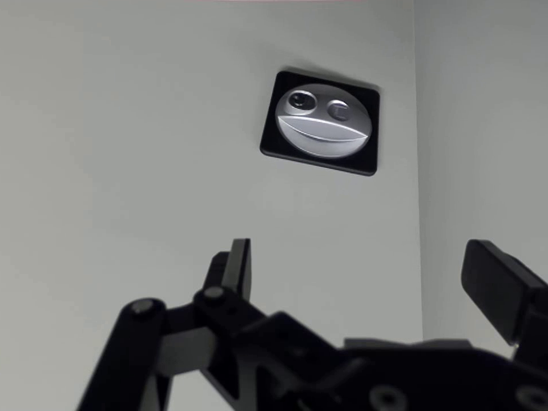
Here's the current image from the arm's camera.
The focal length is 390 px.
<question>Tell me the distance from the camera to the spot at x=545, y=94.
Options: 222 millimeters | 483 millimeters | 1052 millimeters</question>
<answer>483 millimeters</answer>
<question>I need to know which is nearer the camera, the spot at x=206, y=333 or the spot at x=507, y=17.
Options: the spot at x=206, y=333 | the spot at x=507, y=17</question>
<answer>the spot at x=206, y=333</answer>
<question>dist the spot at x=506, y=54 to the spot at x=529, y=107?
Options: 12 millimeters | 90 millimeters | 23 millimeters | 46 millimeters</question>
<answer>90 millimeters</answer>
